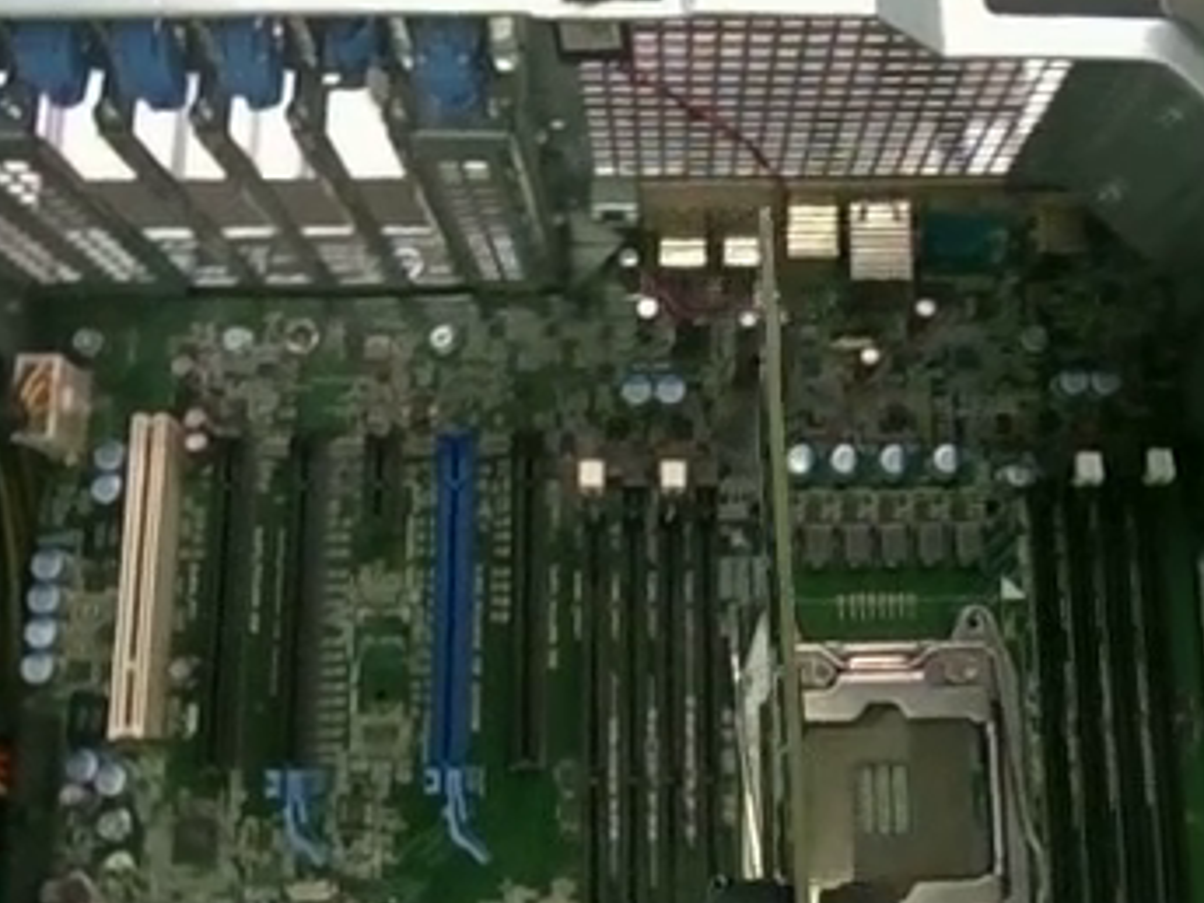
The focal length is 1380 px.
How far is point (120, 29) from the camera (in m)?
0.276
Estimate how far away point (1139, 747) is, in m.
0.373
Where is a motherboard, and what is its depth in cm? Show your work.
Pixel: (407, 579)
Edge pixels: (54, 751), (1190, 610)
Size in the image = √((1190 − 54)² + (751 − 610)²) = 1145 px
True size ≈ 30.8 cm
Distance from the camera = focal length × true size / size in the image = 1380 × 30.8 / 1145 = 37.1 cm
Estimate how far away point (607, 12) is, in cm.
25.6
